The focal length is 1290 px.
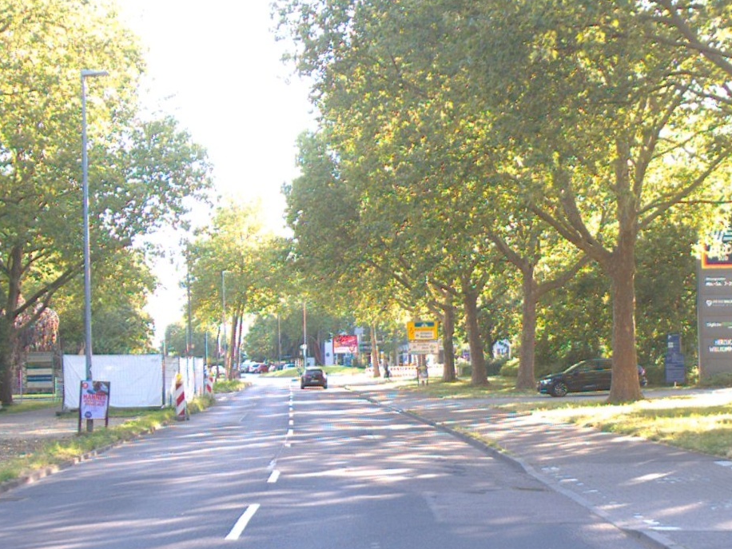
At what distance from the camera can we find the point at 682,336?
2598 inches

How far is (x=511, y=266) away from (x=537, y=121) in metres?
33.6

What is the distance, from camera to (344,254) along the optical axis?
73070mm

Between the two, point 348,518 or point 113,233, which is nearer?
point 348,518

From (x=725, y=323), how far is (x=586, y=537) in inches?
1870

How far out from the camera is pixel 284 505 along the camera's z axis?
49.4ft

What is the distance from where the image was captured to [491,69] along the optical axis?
25.1 m

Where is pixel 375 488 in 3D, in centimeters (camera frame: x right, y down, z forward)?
(13, 275, 1726)

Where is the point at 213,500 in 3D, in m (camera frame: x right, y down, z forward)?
(-1.88, 2.66, 15.88)

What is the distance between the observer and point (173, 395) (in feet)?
156

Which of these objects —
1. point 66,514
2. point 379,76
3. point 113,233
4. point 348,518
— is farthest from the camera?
point 113,233

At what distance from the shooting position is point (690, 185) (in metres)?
45.8

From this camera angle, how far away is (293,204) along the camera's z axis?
71.6 meters

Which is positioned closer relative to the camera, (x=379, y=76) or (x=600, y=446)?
(x=600, y=446)

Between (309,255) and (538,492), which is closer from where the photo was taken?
(538,492)

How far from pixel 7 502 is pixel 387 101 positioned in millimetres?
24542

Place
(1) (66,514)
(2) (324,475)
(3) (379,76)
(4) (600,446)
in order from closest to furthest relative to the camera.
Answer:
(1) (66,514)
(2) (324,475)
(4) (600,446)
(3) (379,76)

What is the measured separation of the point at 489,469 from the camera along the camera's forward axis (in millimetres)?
21330

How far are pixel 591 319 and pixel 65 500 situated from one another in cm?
6316

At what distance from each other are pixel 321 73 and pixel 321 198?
111 ft

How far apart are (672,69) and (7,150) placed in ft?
76.0

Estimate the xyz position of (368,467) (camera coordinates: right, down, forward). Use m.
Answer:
(0.05, 3.00, 20.94)

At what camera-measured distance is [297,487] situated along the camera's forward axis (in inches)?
689
